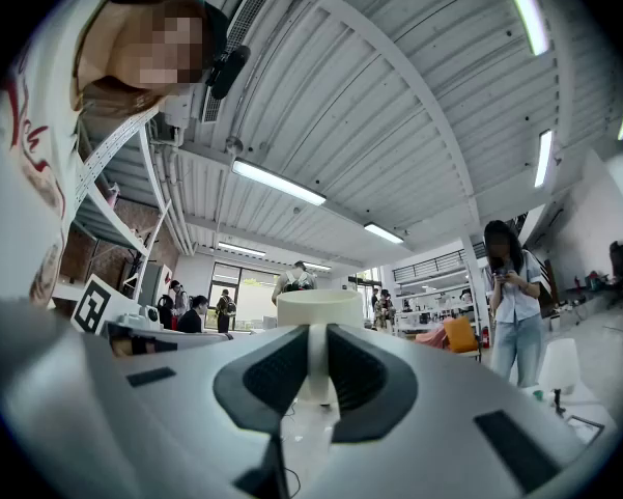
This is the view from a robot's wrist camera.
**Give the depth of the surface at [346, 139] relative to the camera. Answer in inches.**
62.8 in.

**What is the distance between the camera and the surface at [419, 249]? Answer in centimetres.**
411.2 cm.

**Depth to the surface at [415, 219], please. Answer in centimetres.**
298.5 cm.

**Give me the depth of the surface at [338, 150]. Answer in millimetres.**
1751 mm.

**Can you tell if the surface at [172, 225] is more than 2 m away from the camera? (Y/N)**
Y.

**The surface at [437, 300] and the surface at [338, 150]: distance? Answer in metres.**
3.837 m.

